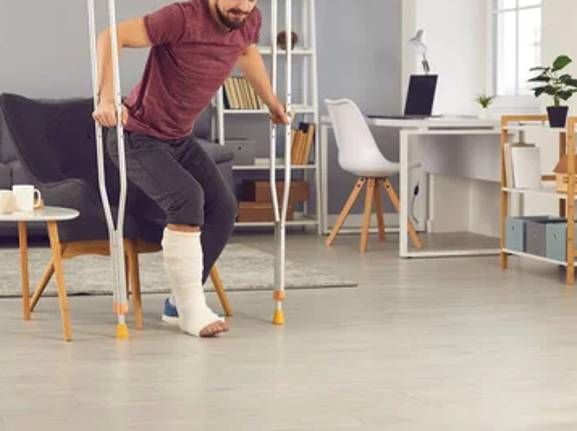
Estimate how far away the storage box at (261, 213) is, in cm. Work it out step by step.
Endpoints: (237, 211), (294, 211)
True size ~ 33.3 cm
Size in pixels = 294 - 237 = 57 px
Focal length ~ 1330 px
Depth = focal length * true size / size in pixels = 1330 * 33.3 / 57 = 777.0 cm
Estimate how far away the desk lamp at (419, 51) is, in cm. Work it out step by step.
Endpoints: (419, 29), (427, 74)
True size ~ 26.6 cm
Size in pixels = sqrt((427 - 419)**2 + (74 - 29)**2) = 46 px
Depth = focal length * true size / size in pixels = 1330 * 26.6 / 46 = 769.1 cm
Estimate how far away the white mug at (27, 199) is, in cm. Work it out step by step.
Endpoints: (14, 200), (42, 200)
True size ~ 9.5 cm
Size in pixels = 42 - 14 = 28 px
Depth = focal length * true size / size in pixels = 1330 * 9.5 / 28 = 451.2 cm
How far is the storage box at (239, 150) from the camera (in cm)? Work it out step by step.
Endpoints: (223, 144), (255, 144)
True size ~ 18.6 cm
Size in pixels = 255 - 223 = 32 px
Depth = focal length * true size / size in pixels = 1330 * 18.6 / 32 = 773.1 cm
